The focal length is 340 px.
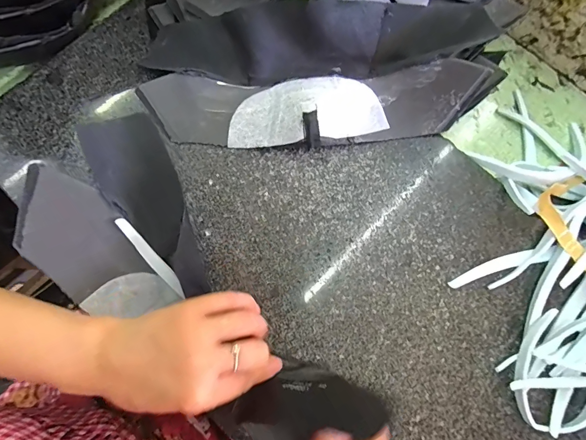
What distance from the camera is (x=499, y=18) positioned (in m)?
0.326

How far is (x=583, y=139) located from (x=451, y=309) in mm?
260

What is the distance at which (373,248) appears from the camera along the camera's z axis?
1.027ft

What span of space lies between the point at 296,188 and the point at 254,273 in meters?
0.089

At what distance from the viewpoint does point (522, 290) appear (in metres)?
0.309

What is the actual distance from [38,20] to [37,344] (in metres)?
0.301

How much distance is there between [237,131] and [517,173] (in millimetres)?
274

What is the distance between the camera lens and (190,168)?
0.326m

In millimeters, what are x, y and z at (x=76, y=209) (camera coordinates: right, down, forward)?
(-151, -7, 237)

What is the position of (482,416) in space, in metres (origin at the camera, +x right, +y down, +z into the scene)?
(0.160, 0.166, 0.284)

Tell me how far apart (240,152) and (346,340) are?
200 millimetres

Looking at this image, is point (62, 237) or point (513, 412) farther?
point (513, 412)

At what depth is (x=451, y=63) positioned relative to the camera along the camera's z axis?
0.296 m

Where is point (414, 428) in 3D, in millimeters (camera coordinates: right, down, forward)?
(102, 173, 281)

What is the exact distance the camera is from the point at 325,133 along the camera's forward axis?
31.5cm

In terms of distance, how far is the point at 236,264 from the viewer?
30.7cm

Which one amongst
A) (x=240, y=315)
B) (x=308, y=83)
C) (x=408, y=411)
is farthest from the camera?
(x=308, y=83)

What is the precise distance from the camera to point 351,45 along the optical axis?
30.7 centimetres

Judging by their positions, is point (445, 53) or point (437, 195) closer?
point (445, 53)

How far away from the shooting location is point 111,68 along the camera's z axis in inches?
13.64

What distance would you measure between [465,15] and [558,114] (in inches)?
6.86

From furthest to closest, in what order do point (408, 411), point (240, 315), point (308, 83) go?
point (308, 83), point (408, 411), point (240, 315)

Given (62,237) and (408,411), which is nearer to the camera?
(62,237)
